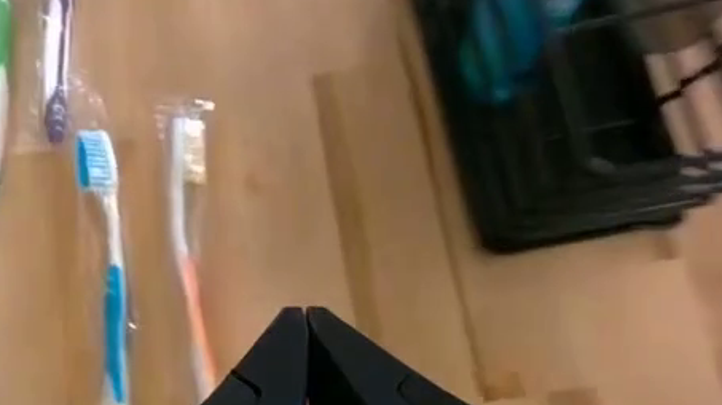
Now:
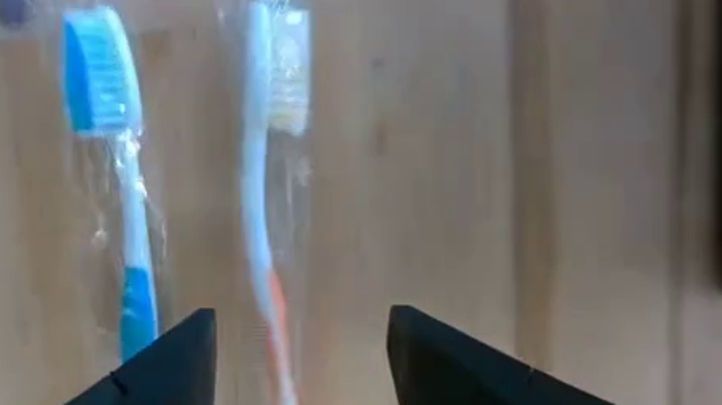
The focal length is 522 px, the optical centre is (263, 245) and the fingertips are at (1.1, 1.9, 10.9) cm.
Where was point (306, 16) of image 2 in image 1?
[202, 123]
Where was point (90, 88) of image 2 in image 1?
[88, 165]
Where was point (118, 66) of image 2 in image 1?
[105, 156]
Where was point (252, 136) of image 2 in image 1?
[175, 188]
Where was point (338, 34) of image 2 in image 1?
[223, 131]
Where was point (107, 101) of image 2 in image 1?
[98, 172]
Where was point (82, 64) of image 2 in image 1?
[84, 155]
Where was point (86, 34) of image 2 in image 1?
[87, 139]
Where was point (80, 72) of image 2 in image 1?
[83, 159]
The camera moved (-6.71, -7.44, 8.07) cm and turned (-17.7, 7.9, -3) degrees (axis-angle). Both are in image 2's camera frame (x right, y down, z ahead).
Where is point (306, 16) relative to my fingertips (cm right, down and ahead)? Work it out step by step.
In image 1: (202, 123)
Lens distortion: small
Corrected for the turn = (202, 123) rotated by (17.7, -7.9, 3) degrees = (125, -79)
Parallax in x = 125 - 306 = -181 px
Pixels from centre = 125 - 263 = -138 px
Depth = (focal length × move right - pixels from centre × move ahead) / parallax = (522 × (-6.71) - (-138) × 8.07) / (-181) = (-3502.62 - (-1113.66)) / (-181) = -2388.96 / (-181) = 13.2 cm
Right of the camera = (x - centre x) × depth / focal length = (306 - 263) × 13.2 / 522 = 1.1 cm
Down from the camera = (y - centre y) × depth / focal length = (16 - 245) × 13.2 / 522 = -5.8 cm
Offset = (right, down, depth) - fingertips = (1.1, -5.8, 13.2) - (1.1, 1.9, 10.9) = (0.0, -7.7, 2.3) cm
If I closed now, would that point be between the fingertips? no
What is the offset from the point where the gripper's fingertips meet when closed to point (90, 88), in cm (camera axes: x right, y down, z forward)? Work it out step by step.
In image 1: (88, 165)
Lens distortion: small
Corrected for the turn = (88, 165) rotated by (17.7, -7.9, 3) degrees = (-12, -39)
Parallax in y = -39 - 88 = -127 px
Pixels from centre = -39 - 245 = -284 px
Depth = (focal length × move down - pixels from centre × move ahead) / parallax = (522 × (-7.44) - (-284) × 8.07) / (-127) = (-3883.68 - (-2291.88)) / (-127) = -1591.8 / (-127) = 12.5 cm
Right of the camera = (x - centre x) × depth / focal length = (90 - 263) × 12.5 / 522 = -4.1 cm
Down from the camera = (y - centre y) × depth / focal length = (88 - 245) × 12.5 / 522 = -3.8 cm
Offset = (right, down, depth) - fingertips = (-4.1, -3.8, 12.5) - (1.1, 1.9, 10.9) = (-5.2, -5.7, 1.6) cm
If I closed now, would that point be between the fingertips? no
